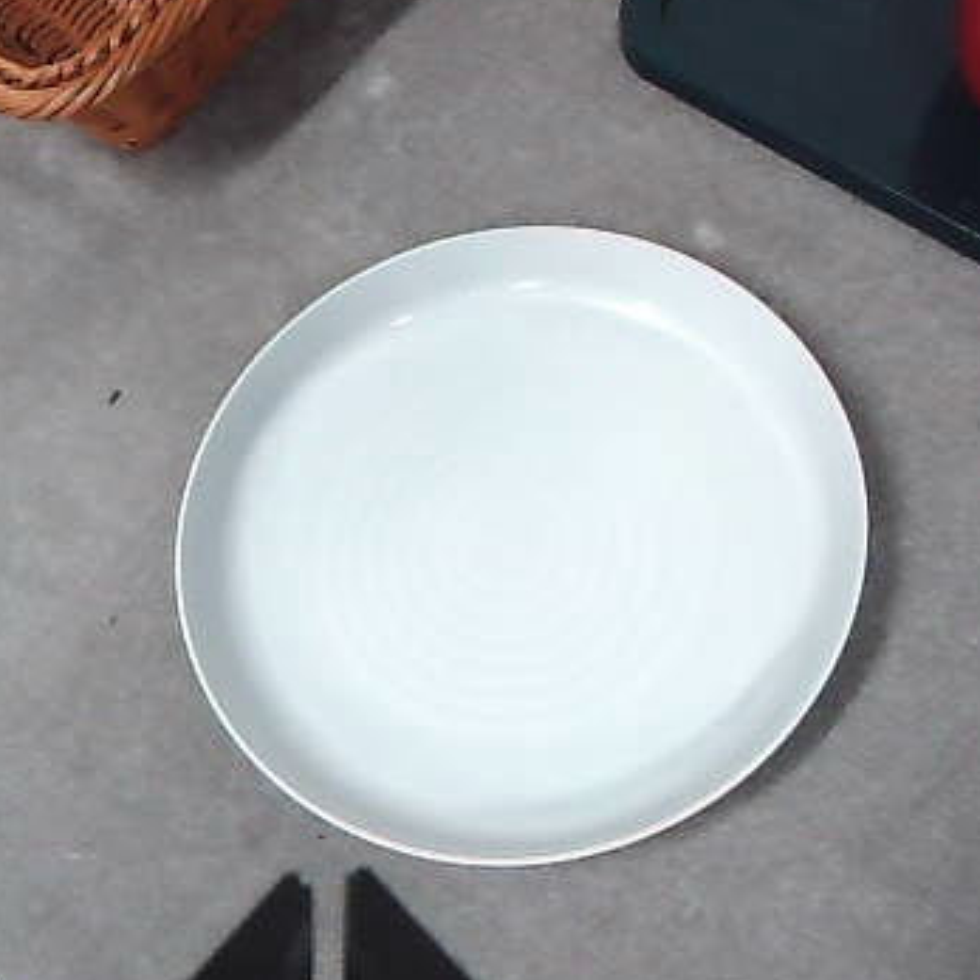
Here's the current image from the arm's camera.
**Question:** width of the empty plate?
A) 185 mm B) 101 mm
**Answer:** A)

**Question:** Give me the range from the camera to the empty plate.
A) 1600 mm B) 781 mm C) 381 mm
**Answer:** C)

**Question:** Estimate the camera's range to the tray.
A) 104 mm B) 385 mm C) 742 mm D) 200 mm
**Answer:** B)

